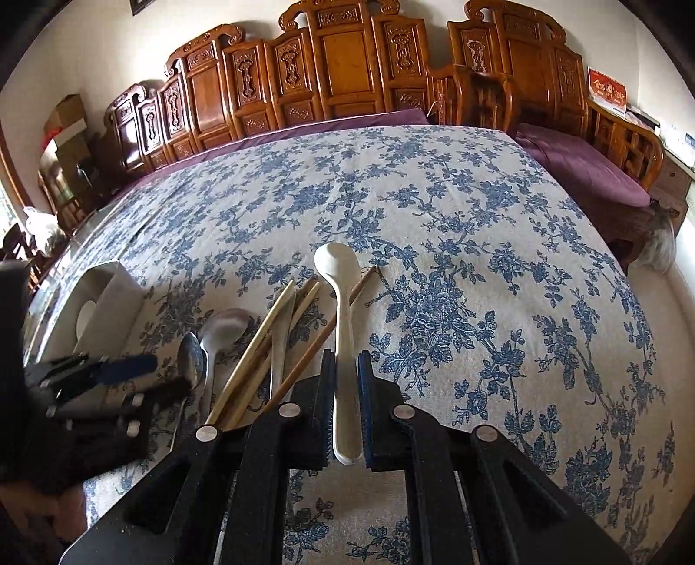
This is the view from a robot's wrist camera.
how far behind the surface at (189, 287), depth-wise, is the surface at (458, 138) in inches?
5.8 in
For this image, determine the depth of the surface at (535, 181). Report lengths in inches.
10.9 in
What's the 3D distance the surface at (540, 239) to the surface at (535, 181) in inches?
5.5 in
